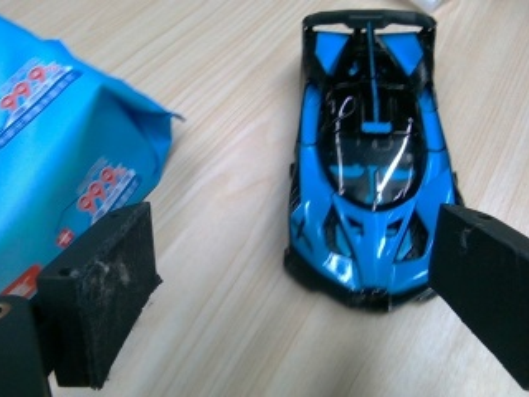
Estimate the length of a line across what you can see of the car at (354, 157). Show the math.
Real span ≈ 6.4 cm
Edge pixels: (294, 153), (450, 165)
Span in pixels = √((450 − 294)² + (165 − 153)²) = 156 px
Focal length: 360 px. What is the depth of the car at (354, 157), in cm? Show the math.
Distance = focal length × real span ÷ span in pixels = 360 × 6.4 ÷ 156 = 14.8 cm
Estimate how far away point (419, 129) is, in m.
0.15
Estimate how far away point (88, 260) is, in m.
0.07
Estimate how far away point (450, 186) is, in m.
0.14
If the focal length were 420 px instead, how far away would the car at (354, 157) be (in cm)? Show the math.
Distance = focal length × real span ÷ span in pixels = 420 × 6.4 ÷ 156 = 17.2 cm
